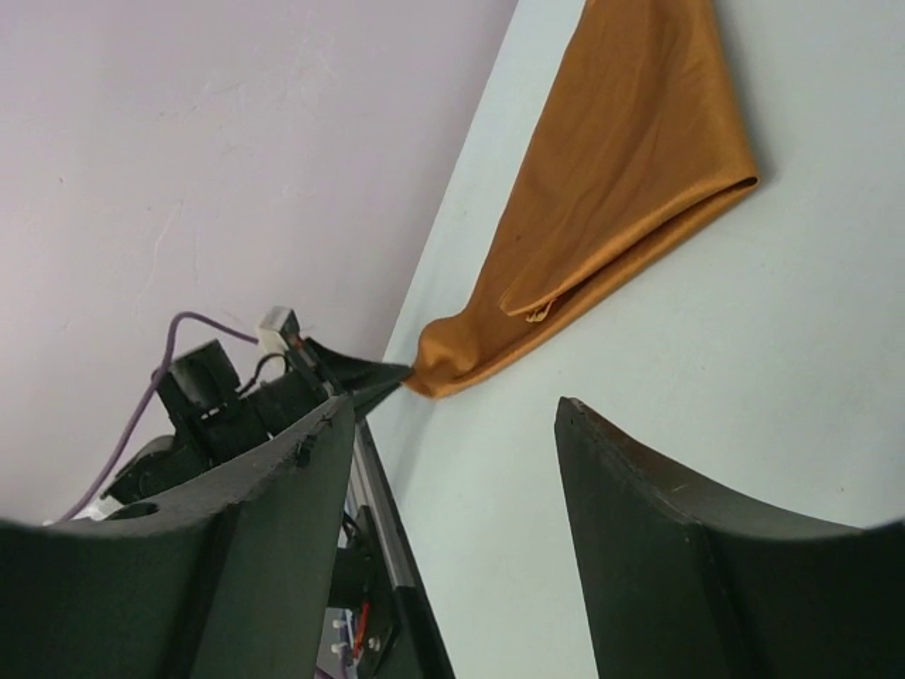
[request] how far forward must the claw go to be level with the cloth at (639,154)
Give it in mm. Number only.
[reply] 243
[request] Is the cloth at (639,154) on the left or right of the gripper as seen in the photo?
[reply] right
